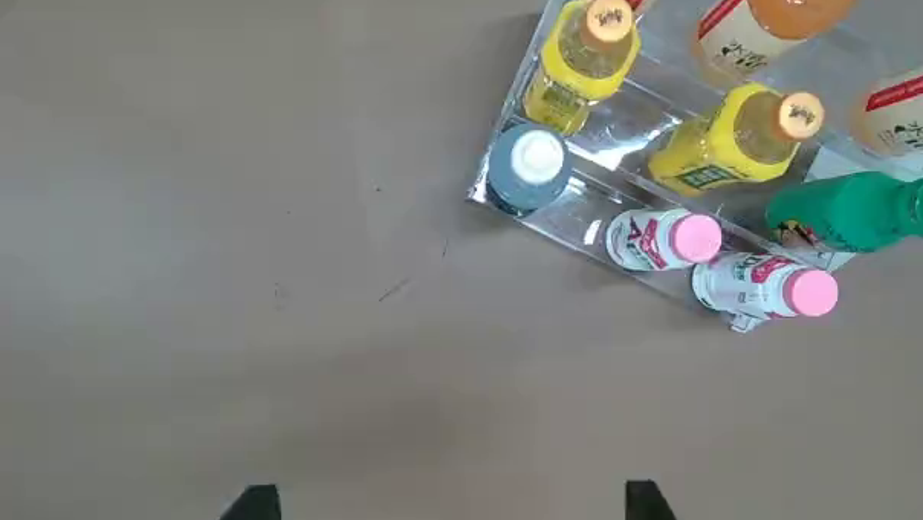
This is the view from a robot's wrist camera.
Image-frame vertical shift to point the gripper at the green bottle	up
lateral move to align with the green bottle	11.5 inches to the right
